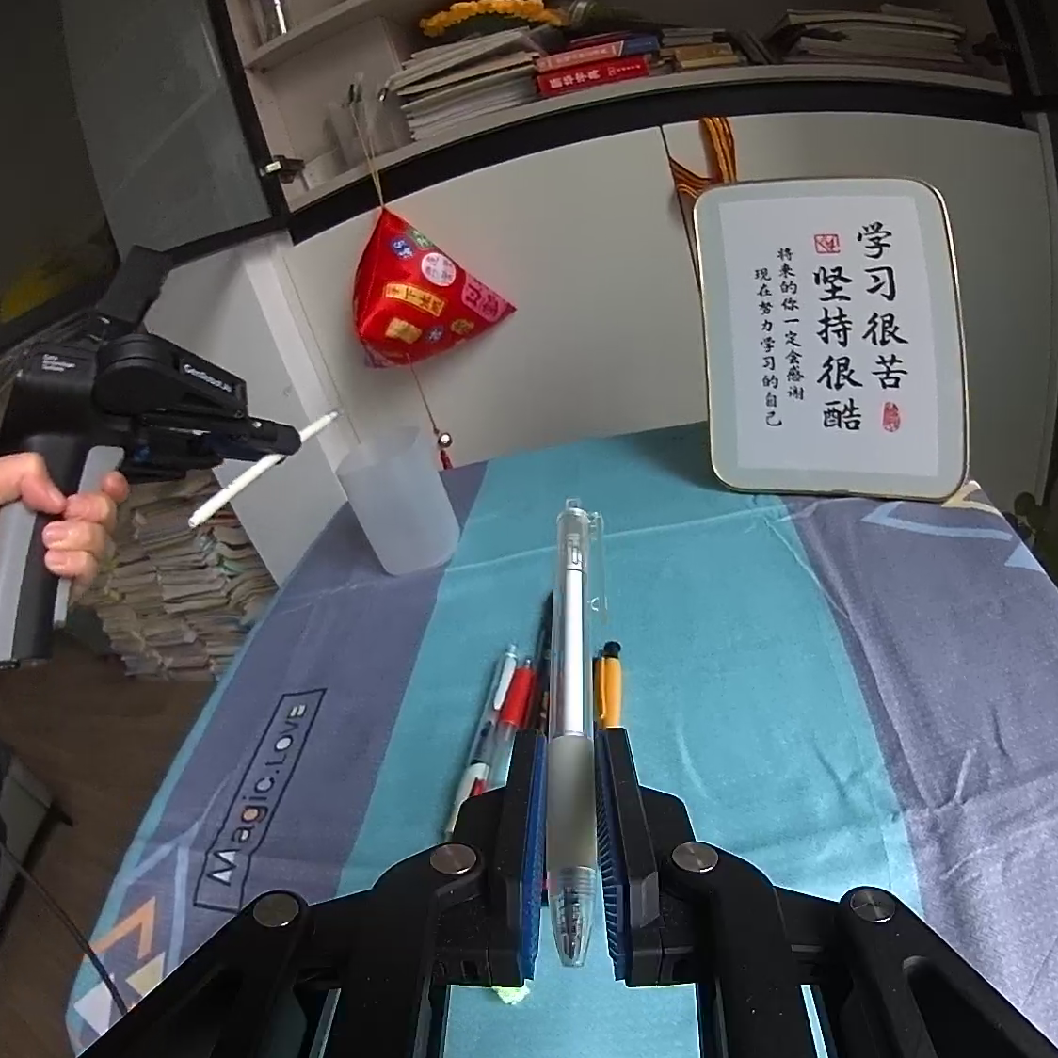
the cup @ (392, 481) real width - 7cm.
straight-line distance the sign @ (831, 298) to the cup @ (392, 481) - 34cm.
